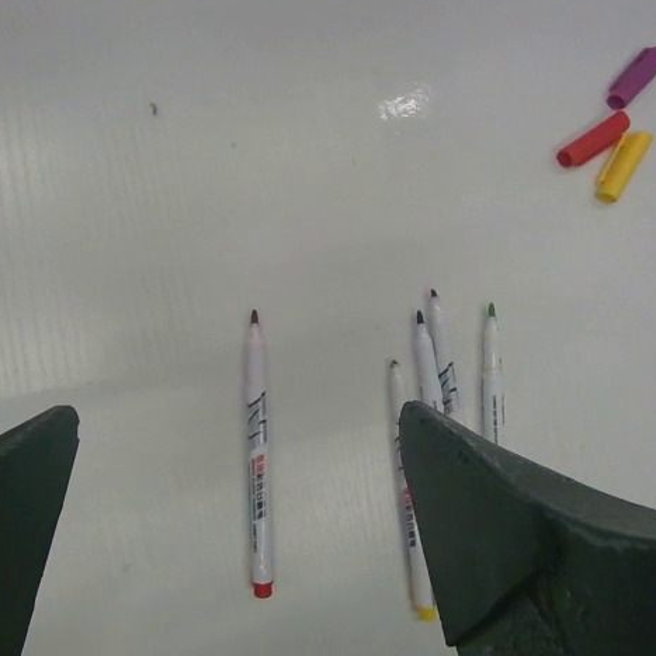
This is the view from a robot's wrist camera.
Would lifting the red cap near (607,132) straight up in the picture leave it on the right side of the image? yes
If the purple cap near (651,59) were slid right in the camera's view with the gripper held still, would the two get closer? no
Suppose the image were accidentally flipped left-to-right. On which side of centre would the purple cap near (651,59) then be, left or right? left
Which side border of the image, right or left, has less space between it and the red cap near (607,132)? right
